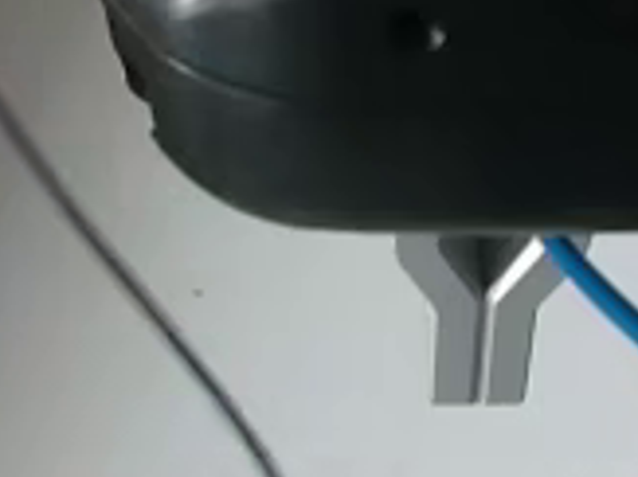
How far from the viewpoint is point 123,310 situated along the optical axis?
161.4 centimetres

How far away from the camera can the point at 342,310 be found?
1343 mm

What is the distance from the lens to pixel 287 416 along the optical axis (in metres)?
1.295

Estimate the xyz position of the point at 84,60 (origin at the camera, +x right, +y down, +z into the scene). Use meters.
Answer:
(-0.368, -0.278, 1.930)

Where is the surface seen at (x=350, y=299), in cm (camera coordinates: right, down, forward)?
(3.5, 6.9, 134.7)

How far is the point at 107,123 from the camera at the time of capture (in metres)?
1.805

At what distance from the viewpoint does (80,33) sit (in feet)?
6.483

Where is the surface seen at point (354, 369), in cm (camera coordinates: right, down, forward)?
(3.7, 14.0, 126.3)

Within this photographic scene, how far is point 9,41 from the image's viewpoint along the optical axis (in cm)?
206.9

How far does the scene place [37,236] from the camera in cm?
179.4

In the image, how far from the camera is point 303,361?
1.328 metres

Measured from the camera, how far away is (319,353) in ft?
4.338
